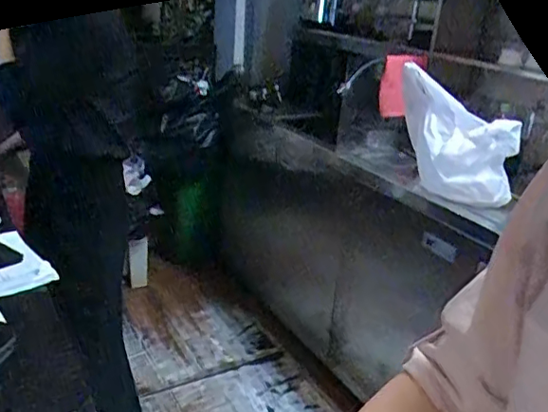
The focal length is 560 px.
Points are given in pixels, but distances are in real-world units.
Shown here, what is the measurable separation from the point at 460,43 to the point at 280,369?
1315mm

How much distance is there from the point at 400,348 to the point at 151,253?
1262 millimetres

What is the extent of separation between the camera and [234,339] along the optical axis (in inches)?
88.43

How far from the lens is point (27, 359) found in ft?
4.433

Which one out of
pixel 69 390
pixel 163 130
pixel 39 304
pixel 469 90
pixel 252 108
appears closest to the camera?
pixel 39 304

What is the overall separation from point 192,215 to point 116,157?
896 mm

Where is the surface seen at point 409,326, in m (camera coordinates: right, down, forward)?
(0.486, 0.432, 2.030)

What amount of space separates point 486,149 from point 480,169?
2.14 inches

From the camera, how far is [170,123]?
2242 mm

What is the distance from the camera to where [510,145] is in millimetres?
1453

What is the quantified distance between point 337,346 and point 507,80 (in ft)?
3.409

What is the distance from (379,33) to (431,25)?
0.697ft

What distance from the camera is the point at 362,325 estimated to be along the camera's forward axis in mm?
1967

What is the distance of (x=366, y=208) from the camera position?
1.819 metres

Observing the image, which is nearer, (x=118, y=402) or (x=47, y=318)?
(x=47, y=318)

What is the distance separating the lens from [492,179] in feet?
4.827

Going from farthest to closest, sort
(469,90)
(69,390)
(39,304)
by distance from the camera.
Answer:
(469,90), (69,390), (39,304)

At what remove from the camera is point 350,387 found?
6.571ft

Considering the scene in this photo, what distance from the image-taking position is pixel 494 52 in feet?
5.960

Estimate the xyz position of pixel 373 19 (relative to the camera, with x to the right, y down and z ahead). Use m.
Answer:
(0.354, -0.667, 2.018)

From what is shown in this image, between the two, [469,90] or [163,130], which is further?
[163,130]

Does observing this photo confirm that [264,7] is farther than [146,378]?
Yes

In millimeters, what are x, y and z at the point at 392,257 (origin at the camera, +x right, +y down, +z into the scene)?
(407, 178, 1946)
